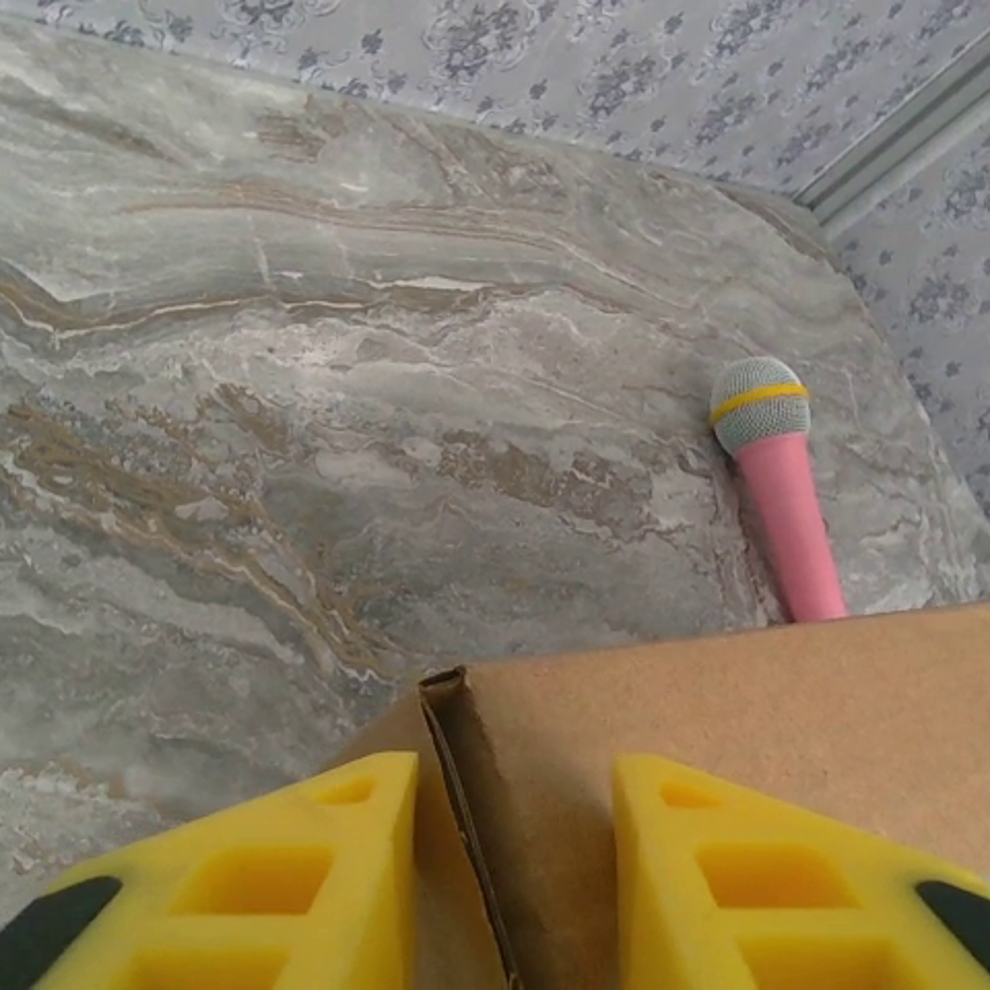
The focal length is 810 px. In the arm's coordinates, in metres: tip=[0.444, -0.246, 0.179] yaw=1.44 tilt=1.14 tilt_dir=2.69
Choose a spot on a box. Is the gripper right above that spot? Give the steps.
Box: pixel (762, 702)
Going straight down, the gripper lands at: (514, 800)
Gap right in the picture ≈ 0.043 m
Gap up in the picture ≈ 0.019 m
Picture right, in the arm's axes = (cos(yaw), sin(yaw)) = (cos(1.44), sin(1.44)) = (0.130, 0.991)
Picture up, in the arm's axes = (-sin(yaw), cos(yaw)) = (-0.991, 0.130)
Move = gap right · picture right + gap up · picture up = 0.043 · (0.130, 0.991) + 0.019 · (-0.991, 0.130) = (-0.013, 0.045) m
New position = tip + move = (0.444, -0.246) + (-0.013, 0.045) = (0.431, -0.201) m
Length of the move = √((-0.013)² + 0.045²) = 0.047 m
Lined up (within 0.02 m)? 0.047 ≥ 0.02, so no
